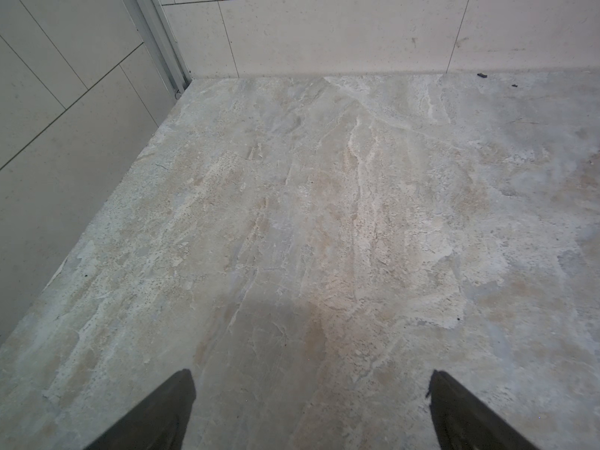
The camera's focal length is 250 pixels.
(1) Say which is more distant from the camera: pixel <475, 23> or pixel <412, 224>.
Solution: Pixel <475, 23>.
(2) Camera distance of pixel <263, 355>? (in inches)
Solution: 6.2 inches.
(3) What's the depth to pixel <447, 390>? (in inches)
Solution: 3.1 inches.
(4) For pixel <595, 423> and pixel <201, 225>, which is farther from the camera?
Solution: Pixel <201, 225>.
